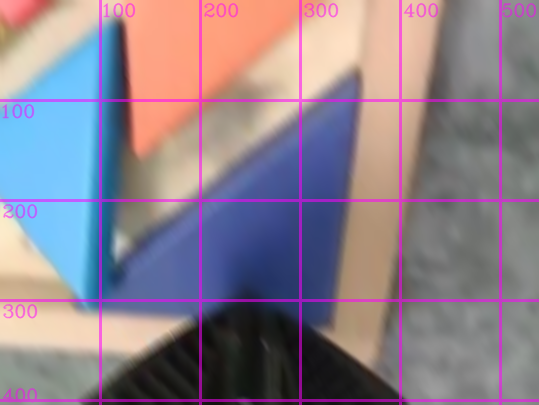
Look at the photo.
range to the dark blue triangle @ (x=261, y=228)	5 in
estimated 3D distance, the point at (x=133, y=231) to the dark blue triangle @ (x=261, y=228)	1 in
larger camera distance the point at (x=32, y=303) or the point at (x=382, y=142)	the point at (x=32, y=303)
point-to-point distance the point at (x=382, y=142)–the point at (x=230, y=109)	1 in
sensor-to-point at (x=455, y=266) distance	5 in
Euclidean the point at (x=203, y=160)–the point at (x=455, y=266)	2 in
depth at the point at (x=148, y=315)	5 in
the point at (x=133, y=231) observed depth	5 in
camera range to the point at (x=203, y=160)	5 in
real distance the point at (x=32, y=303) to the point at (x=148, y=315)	1 in
